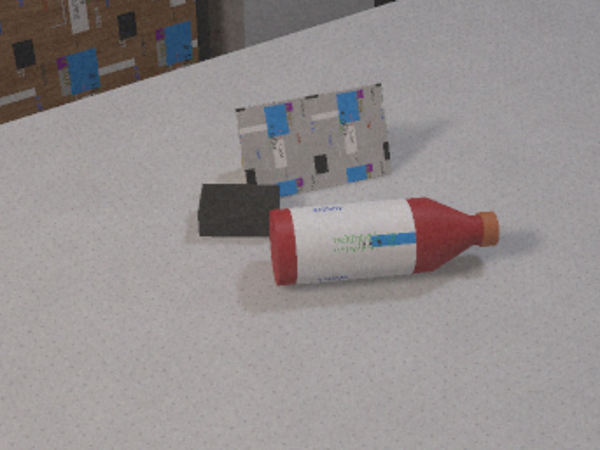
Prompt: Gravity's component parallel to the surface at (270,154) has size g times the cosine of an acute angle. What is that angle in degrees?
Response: around 25 degrees

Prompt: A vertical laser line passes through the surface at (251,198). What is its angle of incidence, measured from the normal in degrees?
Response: around 0 degrees

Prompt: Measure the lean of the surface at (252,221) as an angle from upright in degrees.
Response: around 2 degrees

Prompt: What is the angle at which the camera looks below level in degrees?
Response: around 37 degrees

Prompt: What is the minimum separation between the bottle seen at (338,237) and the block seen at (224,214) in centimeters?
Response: around 2 centimetres

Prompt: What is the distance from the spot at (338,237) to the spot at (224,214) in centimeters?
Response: around 12 centimetres

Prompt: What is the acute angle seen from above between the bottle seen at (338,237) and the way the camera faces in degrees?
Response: around 81 degrees

